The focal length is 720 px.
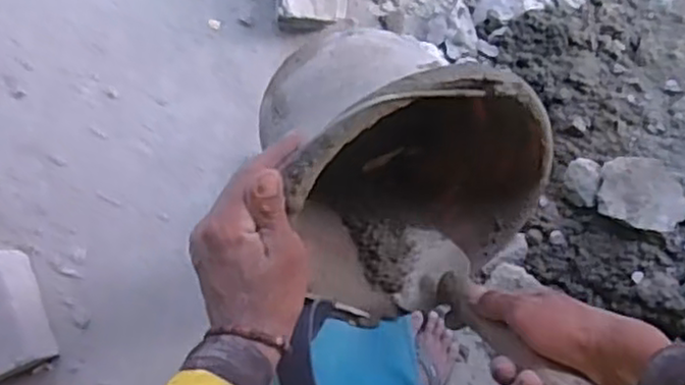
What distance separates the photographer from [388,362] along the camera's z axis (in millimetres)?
611

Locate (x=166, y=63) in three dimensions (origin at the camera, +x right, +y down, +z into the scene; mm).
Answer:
(-329, -243, 1383)

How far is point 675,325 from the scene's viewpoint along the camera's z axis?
115.0 cm

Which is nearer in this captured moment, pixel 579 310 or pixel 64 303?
pixel 579 310

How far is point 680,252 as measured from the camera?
1146 millimetres

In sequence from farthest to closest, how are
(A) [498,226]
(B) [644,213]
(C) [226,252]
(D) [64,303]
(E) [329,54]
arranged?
(D) [64,303]
(B) [644,213]
(A) [498,226]
(E) [329,54]
(C) [226,252]

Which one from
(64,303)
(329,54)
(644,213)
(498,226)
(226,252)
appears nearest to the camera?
(226,252)

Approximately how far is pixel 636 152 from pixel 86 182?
98.8cm

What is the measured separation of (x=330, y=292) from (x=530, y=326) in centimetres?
17.1

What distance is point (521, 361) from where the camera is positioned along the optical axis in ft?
1.65

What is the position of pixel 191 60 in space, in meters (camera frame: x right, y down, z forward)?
(-0.285, -0.250, 1.386)

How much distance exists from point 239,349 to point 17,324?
35.80 inches

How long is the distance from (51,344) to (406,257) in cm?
88.3

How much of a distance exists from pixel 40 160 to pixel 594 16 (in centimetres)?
104.6

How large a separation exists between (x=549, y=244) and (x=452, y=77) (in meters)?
0.81

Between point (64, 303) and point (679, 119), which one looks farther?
point (64, 303)

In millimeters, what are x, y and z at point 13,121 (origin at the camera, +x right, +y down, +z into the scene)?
(-603, -131, 1377)

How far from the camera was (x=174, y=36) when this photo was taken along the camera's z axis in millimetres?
1374

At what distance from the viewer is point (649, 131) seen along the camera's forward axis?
46.03 inches

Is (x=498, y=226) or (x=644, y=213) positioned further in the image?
(x=644, y=213)

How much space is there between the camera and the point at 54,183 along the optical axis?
4.524 ft

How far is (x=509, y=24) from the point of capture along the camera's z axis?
4.226ft

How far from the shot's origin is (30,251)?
1.36 meters
